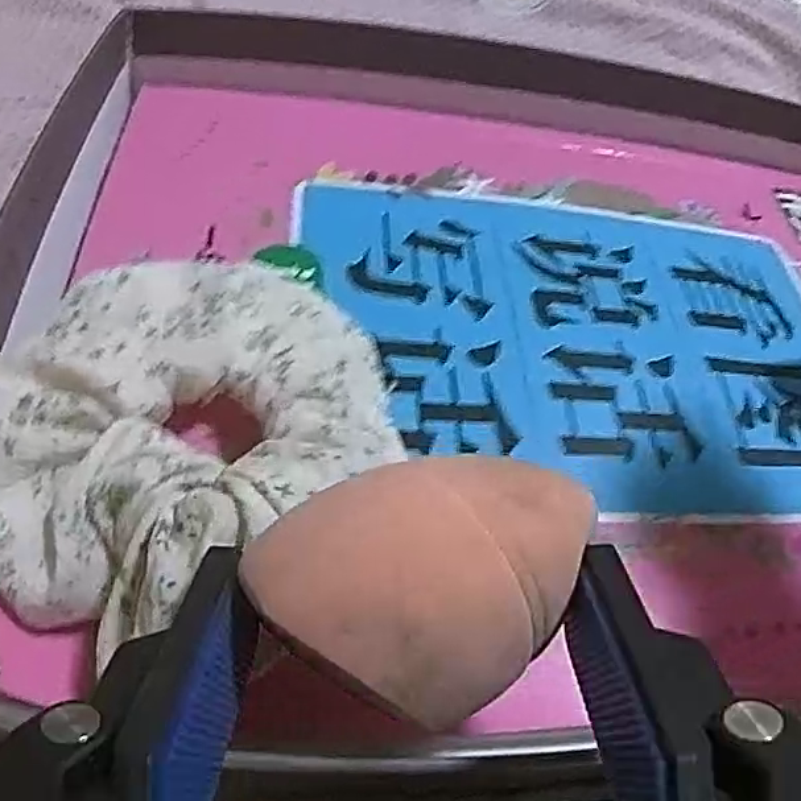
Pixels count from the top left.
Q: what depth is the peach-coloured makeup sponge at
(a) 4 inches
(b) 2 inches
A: (a)
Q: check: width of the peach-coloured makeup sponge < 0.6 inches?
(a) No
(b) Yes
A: (a)
